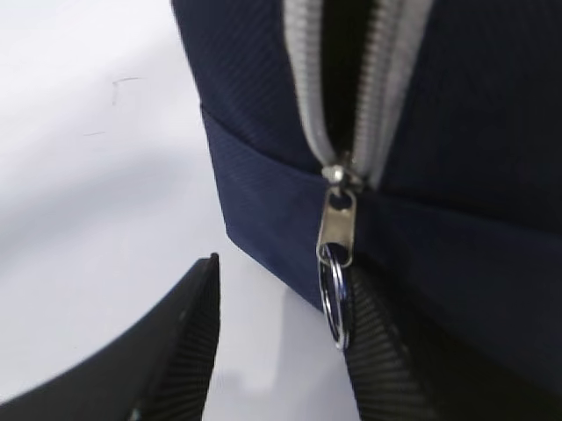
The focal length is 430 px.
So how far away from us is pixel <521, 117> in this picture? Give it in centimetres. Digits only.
6
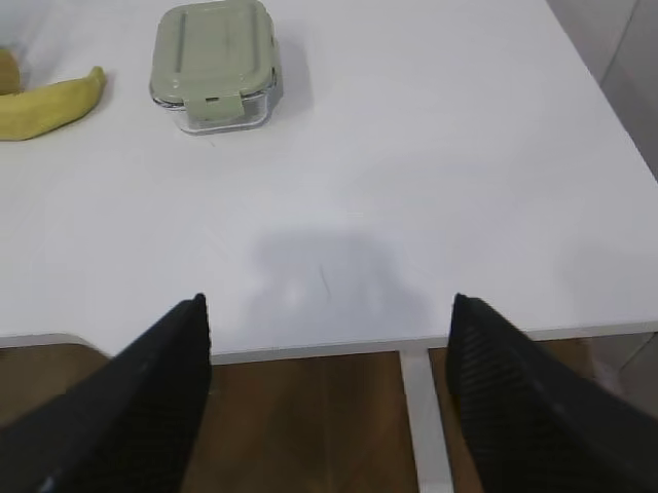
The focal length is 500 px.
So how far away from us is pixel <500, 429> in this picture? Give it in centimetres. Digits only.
9
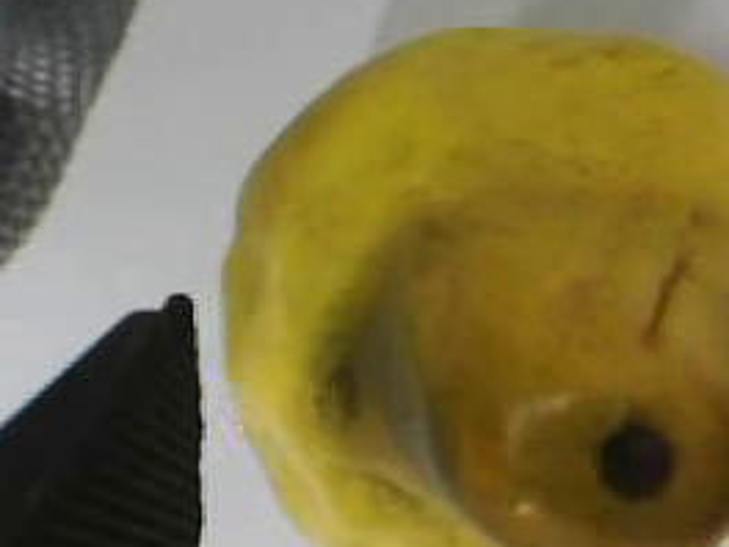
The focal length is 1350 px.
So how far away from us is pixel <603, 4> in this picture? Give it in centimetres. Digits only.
20
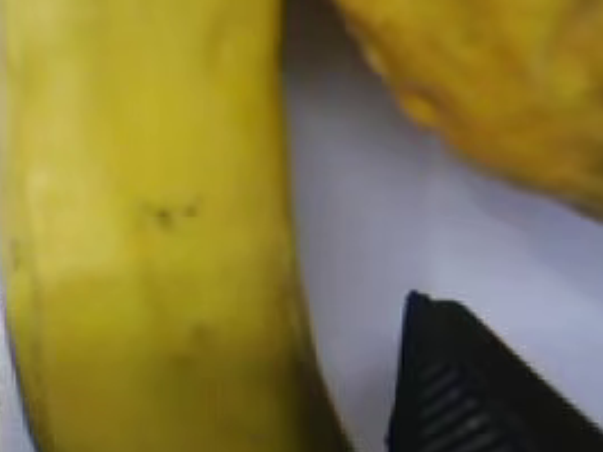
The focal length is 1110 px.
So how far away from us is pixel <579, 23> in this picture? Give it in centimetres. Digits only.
10
